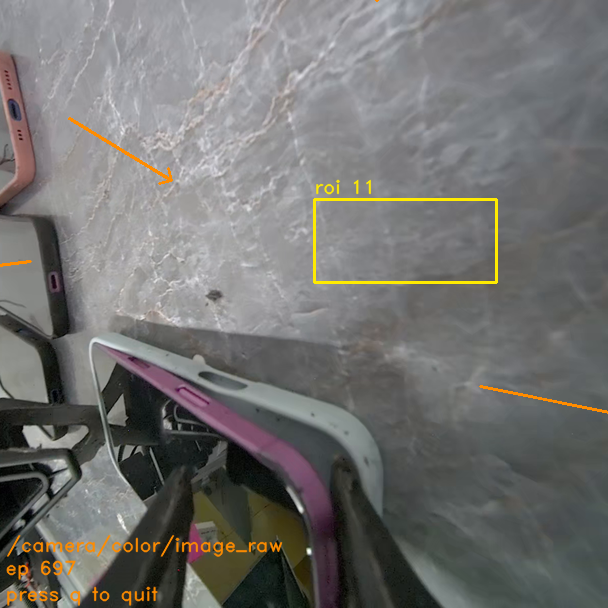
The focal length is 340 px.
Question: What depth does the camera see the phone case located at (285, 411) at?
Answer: ~9.7 cm

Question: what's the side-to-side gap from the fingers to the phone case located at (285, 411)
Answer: right 0.9 cm

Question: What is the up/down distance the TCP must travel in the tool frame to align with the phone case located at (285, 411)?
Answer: up 1.5 cm

